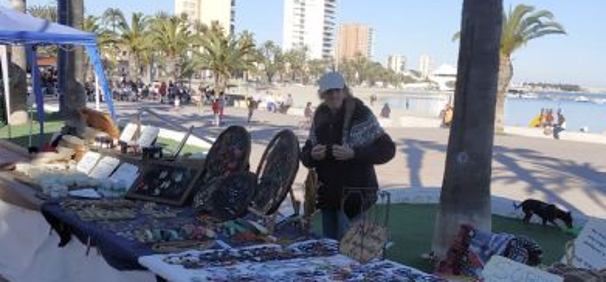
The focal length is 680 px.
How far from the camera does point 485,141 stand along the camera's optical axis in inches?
209

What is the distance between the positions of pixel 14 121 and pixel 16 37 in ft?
23.2

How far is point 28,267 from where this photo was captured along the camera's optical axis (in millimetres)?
4347

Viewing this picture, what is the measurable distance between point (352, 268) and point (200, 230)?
0.90 m

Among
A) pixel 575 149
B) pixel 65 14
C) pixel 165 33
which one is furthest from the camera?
pixel 165 33

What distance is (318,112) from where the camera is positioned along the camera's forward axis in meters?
4.11

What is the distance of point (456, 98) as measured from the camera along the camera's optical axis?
5.41 metres

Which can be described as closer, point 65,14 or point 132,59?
point 65,14

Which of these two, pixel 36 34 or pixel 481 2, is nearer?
pixel 481 2

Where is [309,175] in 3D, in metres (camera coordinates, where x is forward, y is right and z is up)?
(3.74, 0.04, -0.19)

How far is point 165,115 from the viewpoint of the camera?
984 inches

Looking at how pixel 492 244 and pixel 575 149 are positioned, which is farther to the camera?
pixel 575 149

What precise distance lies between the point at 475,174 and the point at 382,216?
1.79m

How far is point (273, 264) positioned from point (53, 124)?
1335 centimetres

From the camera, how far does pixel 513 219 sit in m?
8.02

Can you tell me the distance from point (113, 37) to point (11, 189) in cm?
4078

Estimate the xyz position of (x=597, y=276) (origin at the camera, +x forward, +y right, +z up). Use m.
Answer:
(2.16, 0.97, -0.45)

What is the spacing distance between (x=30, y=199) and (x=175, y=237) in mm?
1429

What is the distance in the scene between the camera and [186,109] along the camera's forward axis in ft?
102

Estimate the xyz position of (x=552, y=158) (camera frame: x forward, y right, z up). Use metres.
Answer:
(17.21, 6.49, -0.46)

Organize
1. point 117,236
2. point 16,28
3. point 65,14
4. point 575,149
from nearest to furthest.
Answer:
point 117,236
point 16,28
point 65,14
point 575,149

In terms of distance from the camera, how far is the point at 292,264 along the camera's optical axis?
280cm

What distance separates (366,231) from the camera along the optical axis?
2910 millimetres
